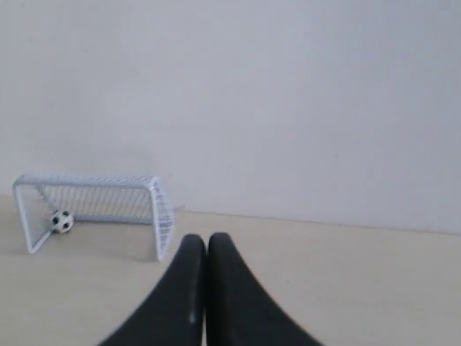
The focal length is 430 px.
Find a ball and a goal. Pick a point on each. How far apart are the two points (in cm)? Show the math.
Ball: pixel (63, 219), depth ≈ 68.9 cm
Goal: pixel (96, 199), depth ≈ 72.4 cm
Gap in the image plane ≈ 5.1 cm
Depth gap = 72.4 - 68.9 = 3.5 cm
Distance = sqrt(gap in the image plane^2 + depth gap^2) = sqrt(5.1^2 + 3.5^2) = 6.2 cm
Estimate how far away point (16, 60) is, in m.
0.667
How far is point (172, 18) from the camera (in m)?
0.580
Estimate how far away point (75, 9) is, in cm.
60.7
